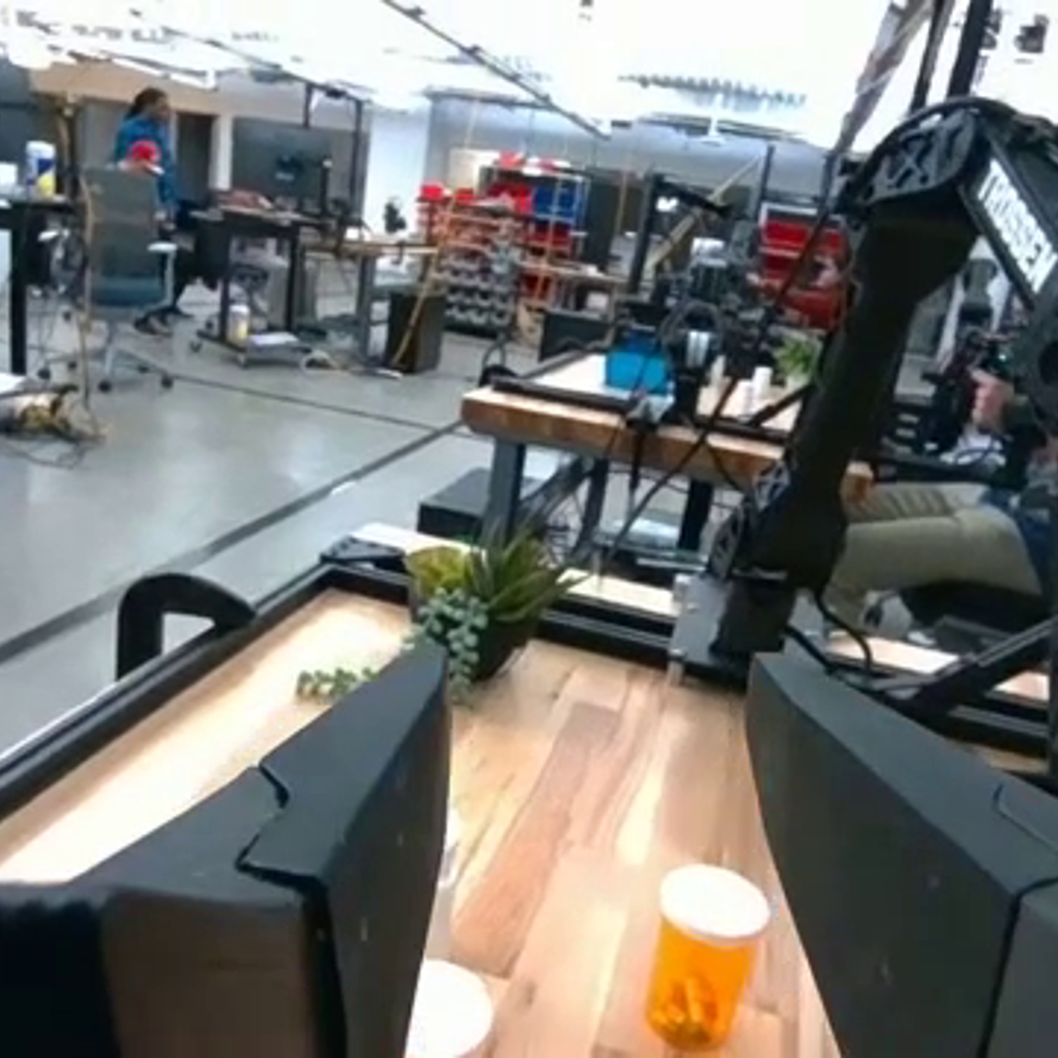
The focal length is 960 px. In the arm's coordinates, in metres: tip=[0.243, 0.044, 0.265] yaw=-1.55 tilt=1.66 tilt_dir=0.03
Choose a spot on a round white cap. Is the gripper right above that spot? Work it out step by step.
Round white cap: at (456, 1000)
Where the gripper would land: below the image
Gap right in the image: about -0.006 m
Gap up in the image: about 0.264 m
Image right, in the arm's axes = (cos(yaw), sin(yaw)) = (cos(-1.55), sin(-1.55)) = (0.021, -1.000)
Image up, in the arm's axes = (-sin(yaw), cos(yaw)) = (1.000, 0.021)
Move = gap right * image right + gap up * image up = -0.006 * (0.021, -1.000) + 0.264 * (1.000, 0.021) = (0.264, 0.012) m
New position = tip + move = (0.243, 0.044) + (0.264, 0.012) = (0.507, 0.056) m
Distance to move = sqrt(0.264^2 + 0.012^2) = 0.264 m
Lined up (within 0.02 m)? 0.264 >= 0.02, so no
